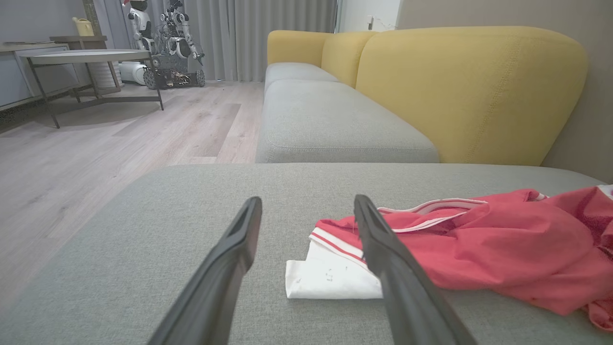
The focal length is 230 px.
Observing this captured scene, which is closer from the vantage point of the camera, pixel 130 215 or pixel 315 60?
pixel 130 215

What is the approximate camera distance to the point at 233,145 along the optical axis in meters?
1.452

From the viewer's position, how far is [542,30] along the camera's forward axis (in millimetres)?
553

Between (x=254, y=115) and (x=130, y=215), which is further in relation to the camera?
(x=254, y=115)

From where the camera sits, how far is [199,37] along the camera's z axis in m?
3.142

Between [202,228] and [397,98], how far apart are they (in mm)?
1018

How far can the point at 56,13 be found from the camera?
6.870ft

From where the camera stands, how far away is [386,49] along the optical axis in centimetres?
116.6

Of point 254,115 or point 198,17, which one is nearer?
point 254,115

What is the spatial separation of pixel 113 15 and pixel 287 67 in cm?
258.7

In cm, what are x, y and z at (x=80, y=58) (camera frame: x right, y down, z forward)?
(-150.5, -82.9, 147.8)

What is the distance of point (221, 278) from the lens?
0.224 ft

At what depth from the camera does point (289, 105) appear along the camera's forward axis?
0.919 m

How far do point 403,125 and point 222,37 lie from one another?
3.340m

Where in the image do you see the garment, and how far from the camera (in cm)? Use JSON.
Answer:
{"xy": [479, 248], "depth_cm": 22.5}

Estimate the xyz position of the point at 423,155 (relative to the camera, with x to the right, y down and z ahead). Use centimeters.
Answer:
(36.0, -8.2, 71.3)

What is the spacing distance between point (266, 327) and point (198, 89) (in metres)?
3.157

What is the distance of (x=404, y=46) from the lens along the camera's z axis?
1008mm
